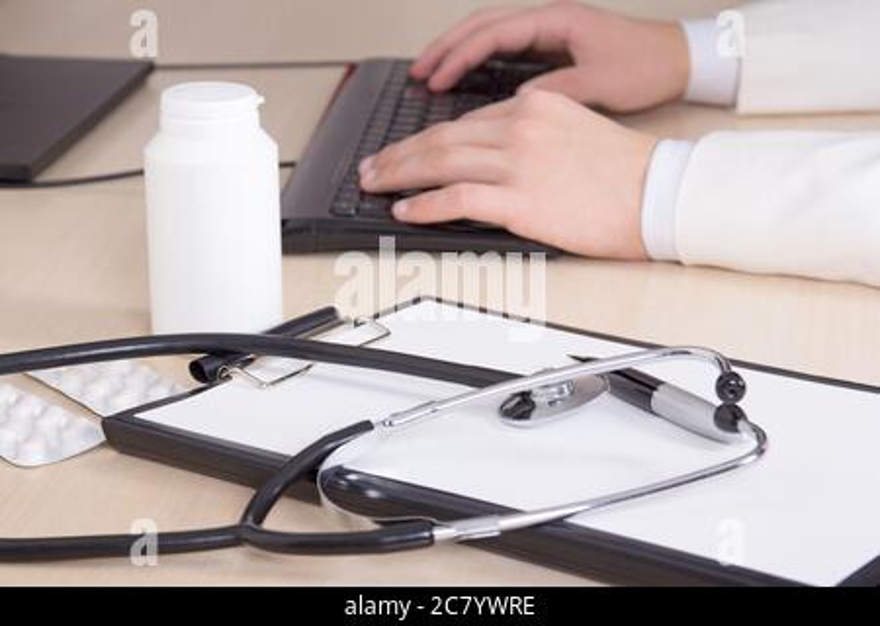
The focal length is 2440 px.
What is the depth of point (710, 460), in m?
1.150
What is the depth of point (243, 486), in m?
1.180
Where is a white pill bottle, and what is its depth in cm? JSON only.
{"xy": [214, 214], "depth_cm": 129.8}
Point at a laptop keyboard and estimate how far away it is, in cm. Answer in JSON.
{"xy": [419, 116], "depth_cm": 170.0}
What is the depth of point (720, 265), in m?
1.460
